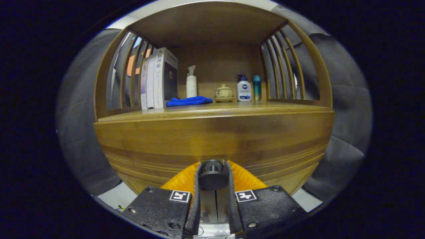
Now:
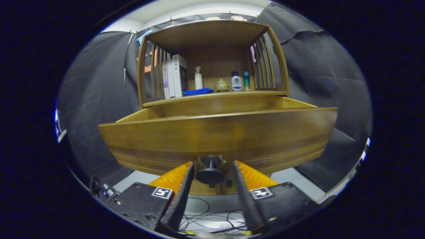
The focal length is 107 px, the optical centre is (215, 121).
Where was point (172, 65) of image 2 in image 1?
[155, 61]
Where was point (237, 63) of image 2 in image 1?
[246, 64]
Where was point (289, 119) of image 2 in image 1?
moved
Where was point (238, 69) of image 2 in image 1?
[246, 72]
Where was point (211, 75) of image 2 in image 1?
[209, 79]
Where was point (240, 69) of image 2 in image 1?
[249, 73]
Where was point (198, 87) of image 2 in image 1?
[189, 95]
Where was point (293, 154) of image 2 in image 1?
moved
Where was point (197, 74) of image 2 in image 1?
[190, 76]
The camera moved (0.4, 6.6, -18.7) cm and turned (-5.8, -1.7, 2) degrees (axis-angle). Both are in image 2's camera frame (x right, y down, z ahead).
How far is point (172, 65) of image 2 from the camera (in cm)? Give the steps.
Match in image 1: (155, 61)
Lens distortion: too large to triangulate
Depth by eye: about 44.0 cm
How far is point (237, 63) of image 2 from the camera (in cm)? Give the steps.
Match in image 1: (246, 64)
Lens distortion: too large to triangulate
Depth by eye: about 57.6 cm
